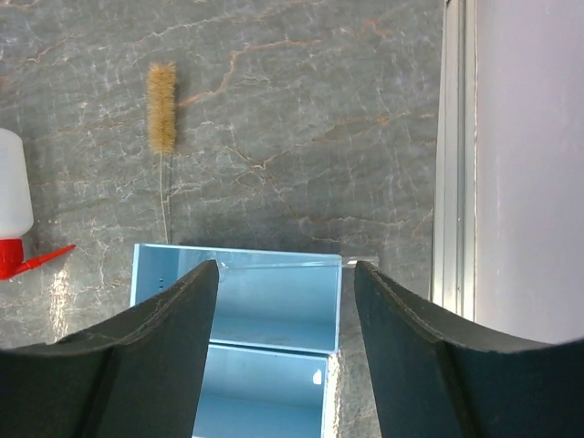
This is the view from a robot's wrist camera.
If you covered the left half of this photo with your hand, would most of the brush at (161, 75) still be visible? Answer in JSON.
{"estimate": "no"}
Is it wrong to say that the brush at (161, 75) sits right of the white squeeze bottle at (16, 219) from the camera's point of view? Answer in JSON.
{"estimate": "no"}
